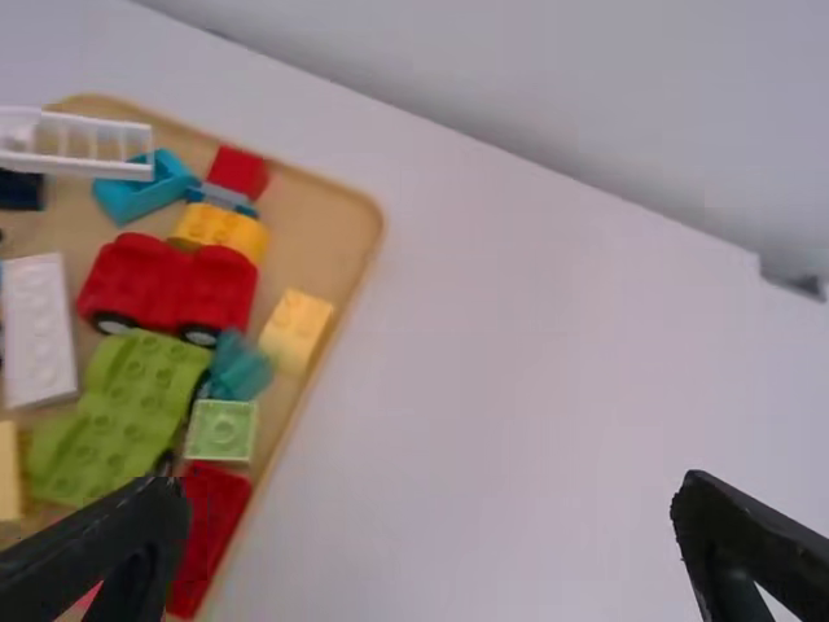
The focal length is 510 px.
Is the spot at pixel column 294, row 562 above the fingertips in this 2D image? no
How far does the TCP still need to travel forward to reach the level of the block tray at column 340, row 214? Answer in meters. 0.313
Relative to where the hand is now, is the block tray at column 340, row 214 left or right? left
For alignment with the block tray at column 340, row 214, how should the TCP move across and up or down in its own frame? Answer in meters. left: 0.066 / down: 0.028
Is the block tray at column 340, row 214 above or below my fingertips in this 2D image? above
